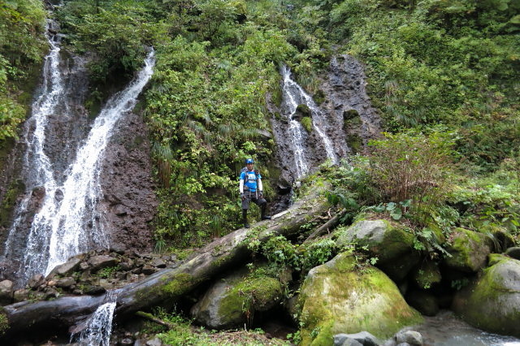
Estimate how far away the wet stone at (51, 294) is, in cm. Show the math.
Endpoints: (44, 294), (59, 294)
Actual size ≈ 29.6 cm
Apparent size = 59 − 44 = 15 px
Focal length ≈ 300 px
Depth = focal length × actual size / apparent size = 300 × 29.6 / 15 = 592.0 cm
